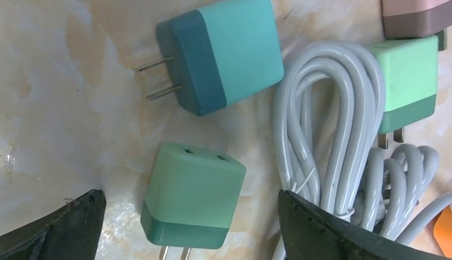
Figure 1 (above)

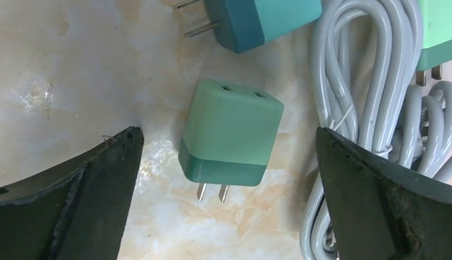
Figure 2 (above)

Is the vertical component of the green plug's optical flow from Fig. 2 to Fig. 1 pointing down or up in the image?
down
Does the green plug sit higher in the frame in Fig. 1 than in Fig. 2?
no
